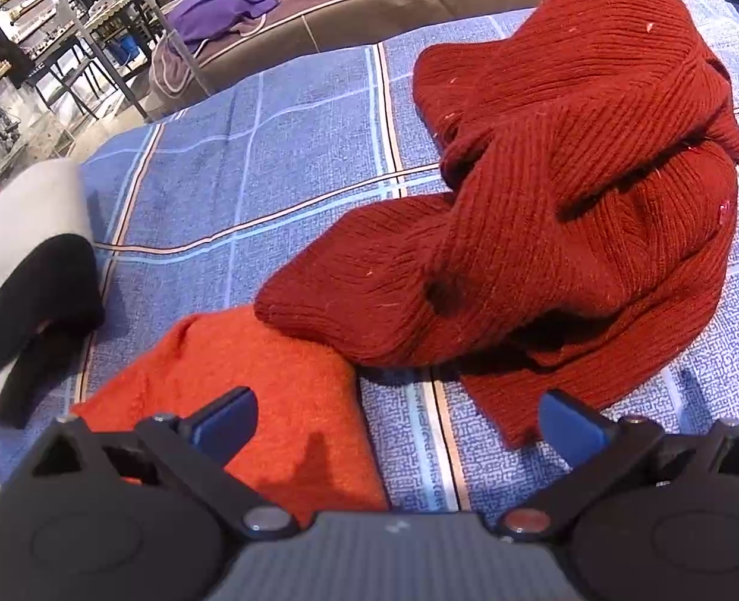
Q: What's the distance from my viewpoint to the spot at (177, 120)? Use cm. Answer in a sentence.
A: The spot at (177, 120) sits about 53.9 cm away.
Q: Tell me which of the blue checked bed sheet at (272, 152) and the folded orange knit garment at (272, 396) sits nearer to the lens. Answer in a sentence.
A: That's the folded orange knit garment.
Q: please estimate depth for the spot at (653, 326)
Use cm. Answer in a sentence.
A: Its depth is about 24.0 cm.
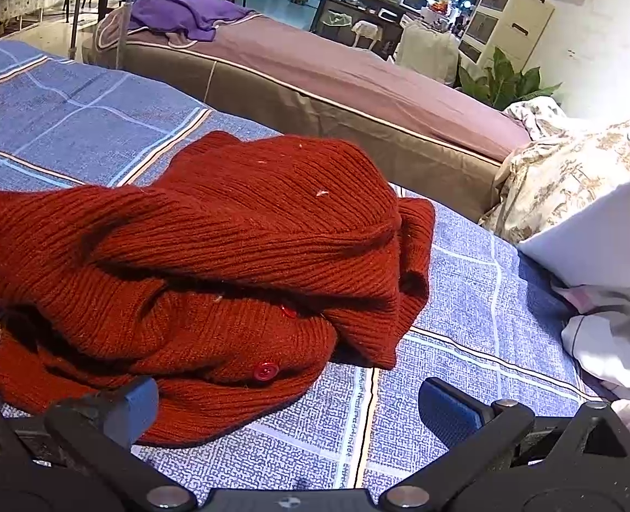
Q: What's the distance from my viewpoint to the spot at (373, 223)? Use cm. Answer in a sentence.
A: The spot at (373, 223) sits about 32.4 cm away.
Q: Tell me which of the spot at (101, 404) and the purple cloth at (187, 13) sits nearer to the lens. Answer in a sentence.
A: That's the spot at (101, 404).
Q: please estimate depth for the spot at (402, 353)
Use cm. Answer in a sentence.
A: Its depth is about 41.3 cm.
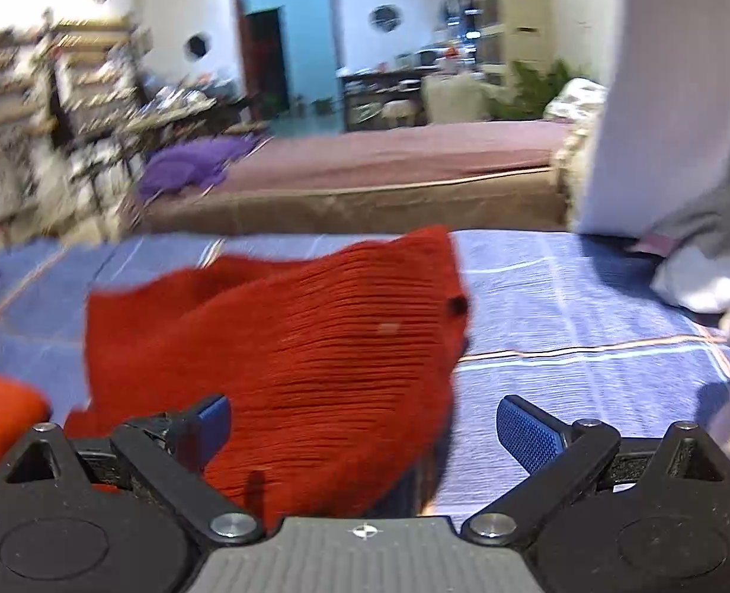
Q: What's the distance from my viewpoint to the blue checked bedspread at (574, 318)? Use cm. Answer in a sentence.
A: The blue checked bedspread at (574, 318) sits about 42.9 cm away.
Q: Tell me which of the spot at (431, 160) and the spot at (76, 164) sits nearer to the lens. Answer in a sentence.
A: That's the spot at (431, 160).
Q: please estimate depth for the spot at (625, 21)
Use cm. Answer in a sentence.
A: Its depth is about 30.0 cm.
